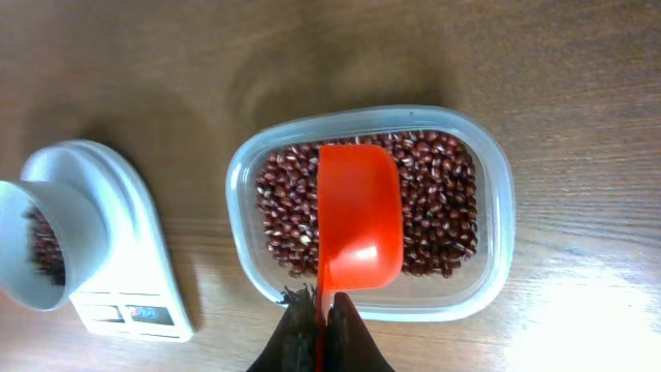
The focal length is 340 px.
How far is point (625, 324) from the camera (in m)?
0.22
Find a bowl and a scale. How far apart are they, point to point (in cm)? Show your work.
Bowl: pixel (69, 212), depth ≈ 27.4 cm
Scale: pixel (127, 301), depth ≈ 35.6 cm
Offset in the image plane ≈ 10.2 cm
Depth offset = 35.6 − 27.4 = 8.2 cm
Distance = √(offset in the image plane² + depth offset²) = √(10.2² + 8.2²) = 13.1 cm
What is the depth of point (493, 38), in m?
0.21
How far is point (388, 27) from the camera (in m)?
0.23
